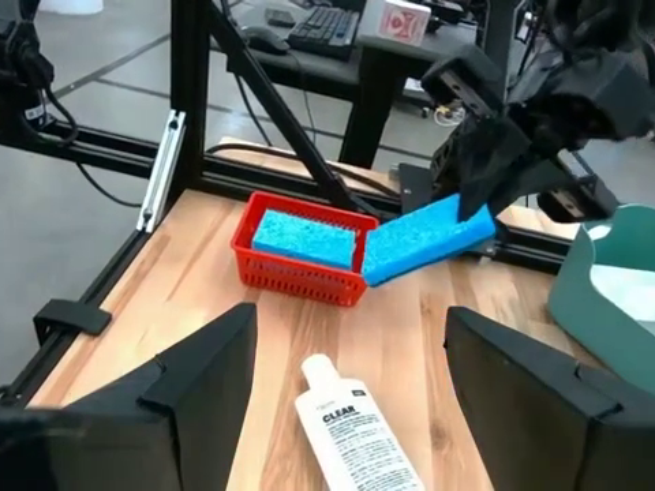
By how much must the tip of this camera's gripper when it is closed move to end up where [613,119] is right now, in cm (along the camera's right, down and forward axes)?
(18.3, -10.3, 19.1)

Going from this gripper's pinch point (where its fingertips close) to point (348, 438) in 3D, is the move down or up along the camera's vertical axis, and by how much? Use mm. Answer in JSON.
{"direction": "down", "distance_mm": 124}

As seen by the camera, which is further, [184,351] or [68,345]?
[68,345]

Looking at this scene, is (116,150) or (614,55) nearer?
(614,55)

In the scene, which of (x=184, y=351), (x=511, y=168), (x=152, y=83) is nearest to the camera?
(x=184, y=351)

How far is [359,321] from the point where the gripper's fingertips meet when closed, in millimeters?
370

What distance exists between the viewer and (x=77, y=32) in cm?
359.5

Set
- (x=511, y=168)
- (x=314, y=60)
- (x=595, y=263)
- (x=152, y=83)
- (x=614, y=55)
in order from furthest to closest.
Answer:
(x=152, y=83), (x=314, y=60), (x=595, y=263), (x=511, y=168), (x=614, y=55)

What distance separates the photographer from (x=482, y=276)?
58.7 cm

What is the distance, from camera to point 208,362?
0.239ft

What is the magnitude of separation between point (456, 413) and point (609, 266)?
328mm

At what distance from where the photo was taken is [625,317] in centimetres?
45.7

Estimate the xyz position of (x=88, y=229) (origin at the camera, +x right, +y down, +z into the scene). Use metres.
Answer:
(-0.966, -0.063, 1.744)

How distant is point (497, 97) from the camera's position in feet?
1.122

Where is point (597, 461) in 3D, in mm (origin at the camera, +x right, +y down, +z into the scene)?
(35, 28, 58)

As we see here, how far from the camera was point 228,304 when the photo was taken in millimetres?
452

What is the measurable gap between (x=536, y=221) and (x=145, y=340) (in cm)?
62.1

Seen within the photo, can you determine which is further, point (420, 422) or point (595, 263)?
point (595, 263)

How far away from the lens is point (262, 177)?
633 mm

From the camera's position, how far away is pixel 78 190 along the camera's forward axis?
6.361 ft

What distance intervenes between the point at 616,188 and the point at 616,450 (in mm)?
3851

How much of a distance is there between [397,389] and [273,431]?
125 mm

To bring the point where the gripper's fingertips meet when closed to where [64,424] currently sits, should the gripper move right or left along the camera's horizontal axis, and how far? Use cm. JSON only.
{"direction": "left", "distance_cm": 2.9}

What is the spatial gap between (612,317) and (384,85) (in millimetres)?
669

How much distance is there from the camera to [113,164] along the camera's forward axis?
1.962ft

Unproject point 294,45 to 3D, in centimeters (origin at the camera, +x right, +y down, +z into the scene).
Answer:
(-7.7, -45.7, 101.3)

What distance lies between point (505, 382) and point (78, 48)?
159.59 inches
